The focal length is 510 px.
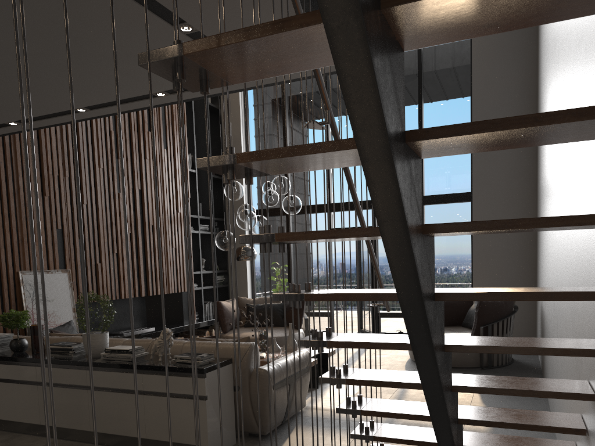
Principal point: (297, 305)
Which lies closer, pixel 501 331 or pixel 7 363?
pixel 7 363

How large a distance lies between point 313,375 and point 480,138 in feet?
15.2

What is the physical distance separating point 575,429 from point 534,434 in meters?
1.99

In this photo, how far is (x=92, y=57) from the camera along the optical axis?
2.88 metres

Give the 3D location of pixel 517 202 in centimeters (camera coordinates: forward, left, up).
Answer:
(812, -351, 164)

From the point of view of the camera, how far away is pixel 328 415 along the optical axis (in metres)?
4.78

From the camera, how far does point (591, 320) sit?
2.15m

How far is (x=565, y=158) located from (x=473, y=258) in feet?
17.4

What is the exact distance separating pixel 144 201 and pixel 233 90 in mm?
4596

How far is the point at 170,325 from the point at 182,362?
4.74m

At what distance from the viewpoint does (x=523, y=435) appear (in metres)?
4.07

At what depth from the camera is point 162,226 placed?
8.18m

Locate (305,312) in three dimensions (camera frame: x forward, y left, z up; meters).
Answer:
(9.93, -0.16, -0.14)

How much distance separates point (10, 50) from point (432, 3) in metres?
2.63

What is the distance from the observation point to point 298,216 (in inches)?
390

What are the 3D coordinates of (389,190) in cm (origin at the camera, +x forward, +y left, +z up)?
(123, -22, 28)

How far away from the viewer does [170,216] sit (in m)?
8.35

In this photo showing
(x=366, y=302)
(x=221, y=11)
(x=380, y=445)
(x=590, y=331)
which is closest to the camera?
(x=590, y=331)

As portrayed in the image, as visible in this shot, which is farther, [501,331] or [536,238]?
[536,238]

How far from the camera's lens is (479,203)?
8.35 meters

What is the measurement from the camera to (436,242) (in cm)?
894

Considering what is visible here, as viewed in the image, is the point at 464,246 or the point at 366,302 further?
the point at 366,302

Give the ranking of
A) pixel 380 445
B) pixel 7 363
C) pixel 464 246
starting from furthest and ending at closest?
pixel 464 246 > pixel 7 363 > pixel 380 445
